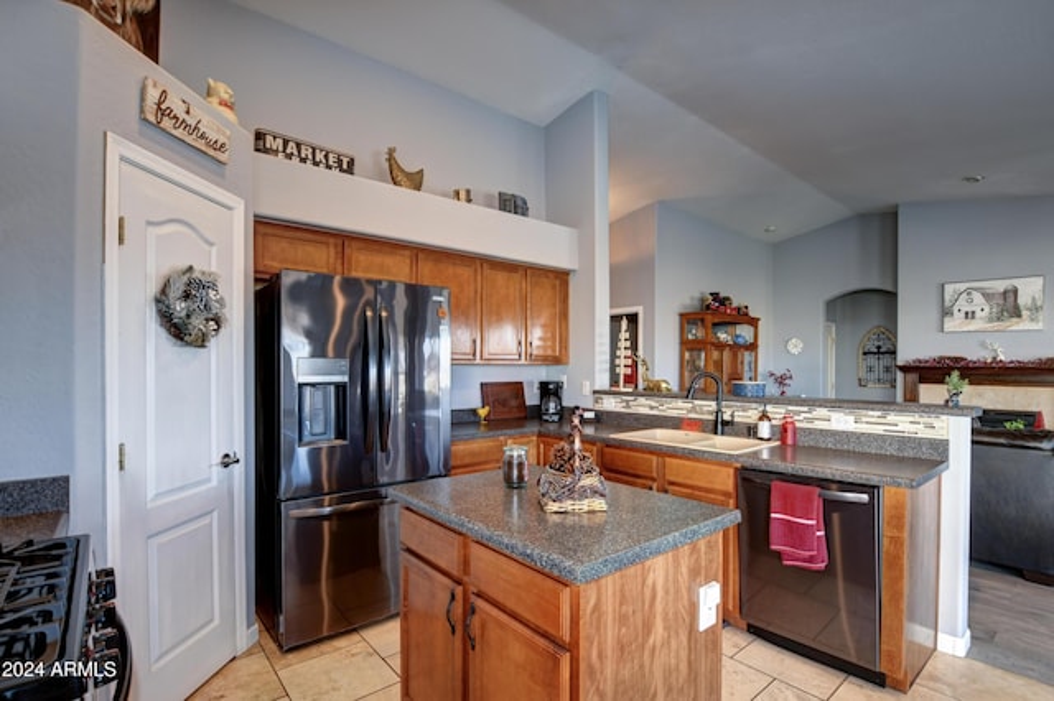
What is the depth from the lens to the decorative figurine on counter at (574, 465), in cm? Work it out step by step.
Opposite edges: (574, 412), (573, 512)
Physical size across the line of sight ≈ 30.1 cm
Size in pixels = √((574 − 573)² + (512 − 412)²) = 100 px
Focal length ≈ 510 px
Depth = focal length × physical size / size in pixels = 510 × 30.1 / 100 = 153.5 cm
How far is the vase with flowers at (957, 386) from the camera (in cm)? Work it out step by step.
Opposite edges: (960, 372), (947, 405)
Physical size across the line of sight ≈ 22.8 cm
Size in pixels = √((960 − 947)² + (405 − 372)²) = 35 px
Depth = focal length × physical size / size in pixels = 510 × 22.8 / 35 = 332.2 cm
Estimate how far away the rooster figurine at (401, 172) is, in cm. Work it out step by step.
Opposite edges: (385, 158), (423, 186)
Physical size across the line of sight ≈ 31.7 cm
Size in pixels = √((423 − 385)² + (186 − 158)²) = 47 px
Depth = focal length × physical size / size in pixels = 510 × 31.7 / 47 = 344.0 cm
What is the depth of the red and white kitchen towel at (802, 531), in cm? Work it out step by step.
Opposite edges: (798, 483), (798, 568)
Physical size across the line of sight ≈ 37.9 cm
Size in pixels = 568 − 483 = 85 px
Depth = focal length × physical size / size in pixels = 510 × 37.9 / 85 = 227.4 cm
